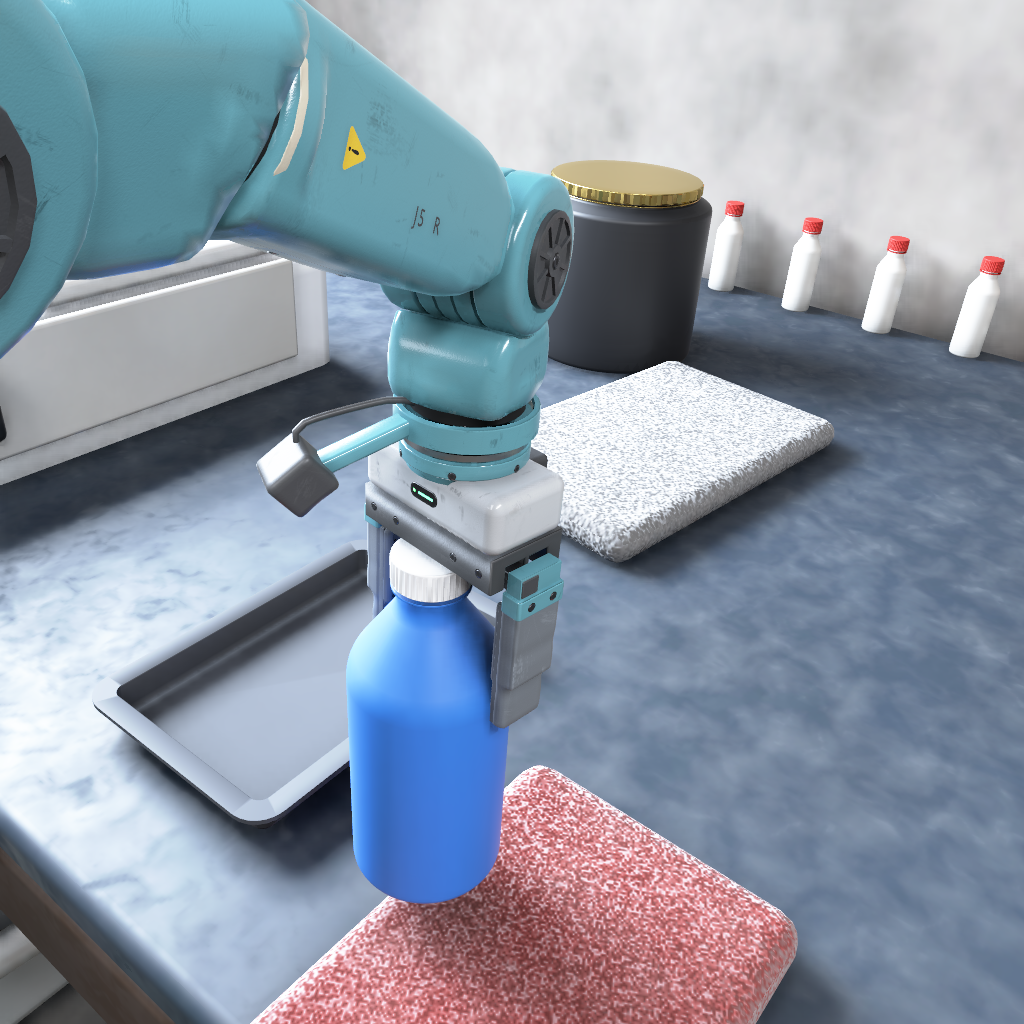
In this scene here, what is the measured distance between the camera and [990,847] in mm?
705

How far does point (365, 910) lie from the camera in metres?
0.63

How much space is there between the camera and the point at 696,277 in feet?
4.61

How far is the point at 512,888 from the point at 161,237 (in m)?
0.50

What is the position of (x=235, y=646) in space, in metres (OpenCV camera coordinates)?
(-0.244, 0.119, 0.841)

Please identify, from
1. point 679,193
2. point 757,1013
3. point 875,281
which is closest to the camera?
point 757,1013

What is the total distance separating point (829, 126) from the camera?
63.98 inches

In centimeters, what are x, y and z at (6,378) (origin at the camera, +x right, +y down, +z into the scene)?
(-53.6, -14.1, 100.8)

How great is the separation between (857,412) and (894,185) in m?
0.49

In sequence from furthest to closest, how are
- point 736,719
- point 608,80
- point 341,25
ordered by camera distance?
point 341,25, point 608,80, point 736,719

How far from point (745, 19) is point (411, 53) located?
0.79 meters

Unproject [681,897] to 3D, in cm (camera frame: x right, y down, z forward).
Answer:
(10.8, 24.5, 60.6)

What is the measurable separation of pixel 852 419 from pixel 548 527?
100.5 cm

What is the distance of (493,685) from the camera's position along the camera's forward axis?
0.48 m

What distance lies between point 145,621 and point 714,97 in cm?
139.8

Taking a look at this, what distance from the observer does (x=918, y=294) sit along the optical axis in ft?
5.39

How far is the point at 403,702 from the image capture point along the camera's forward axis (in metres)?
0.48

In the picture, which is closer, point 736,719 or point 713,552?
point 736,719

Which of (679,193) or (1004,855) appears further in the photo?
(679,193)

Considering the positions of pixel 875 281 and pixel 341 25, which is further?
pixel 341 25

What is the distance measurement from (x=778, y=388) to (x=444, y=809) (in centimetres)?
106.0

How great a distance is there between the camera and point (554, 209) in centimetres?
39.1

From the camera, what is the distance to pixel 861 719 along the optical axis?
2.673 ft
